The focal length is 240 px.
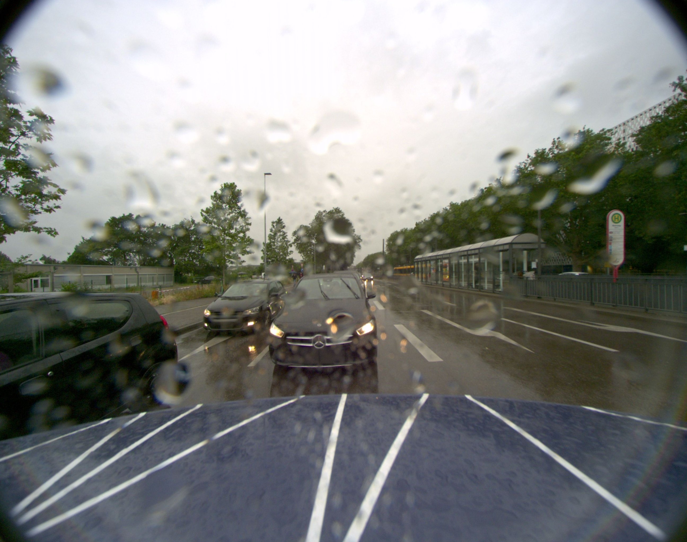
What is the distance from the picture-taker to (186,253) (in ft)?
175

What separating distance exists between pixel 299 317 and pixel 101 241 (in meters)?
71.9

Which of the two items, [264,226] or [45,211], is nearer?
[45,211]

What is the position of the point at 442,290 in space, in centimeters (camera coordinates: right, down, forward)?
(751, 129, 1860)

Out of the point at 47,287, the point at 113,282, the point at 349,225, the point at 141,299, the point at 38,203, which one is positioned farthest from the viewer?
the point at 349,225

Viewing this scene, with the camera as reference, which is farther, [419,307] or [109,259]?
[109,259]

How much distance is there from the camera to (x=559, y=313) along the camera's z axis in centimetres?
836

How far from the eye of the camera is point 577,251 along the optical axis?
34.2 m

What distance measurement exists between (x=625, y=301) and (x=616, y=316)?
66 centimetres

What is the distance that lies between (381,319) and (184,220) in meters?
66.6

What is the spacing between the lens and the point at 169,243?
184ft

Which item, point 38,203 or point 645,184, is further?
point 645,184

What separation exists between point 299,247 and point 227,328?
2199 inches

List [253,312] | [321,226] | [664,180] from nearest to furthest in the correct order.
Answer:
[253,312]
[664,180]
[321,226]

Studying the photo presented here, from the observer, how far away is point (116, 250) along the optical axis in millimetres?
52596

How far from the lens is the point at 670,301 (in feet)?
20.5

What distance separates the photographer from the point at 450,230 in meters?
54.2

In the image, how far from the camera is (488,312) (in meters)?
14.1

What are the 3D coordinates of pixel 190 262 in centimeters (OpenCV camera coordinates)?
(-3345, -239, 5243)

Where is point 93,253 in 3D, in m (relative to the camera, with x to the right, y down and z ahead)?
(-55.17, -4.31, 52.91)

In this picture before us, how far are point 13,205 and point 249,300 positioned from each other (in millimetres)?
7102

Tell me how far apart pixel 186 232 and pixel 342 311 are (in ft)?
206

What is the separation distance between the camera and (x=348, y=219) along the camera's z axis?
62.5 meters
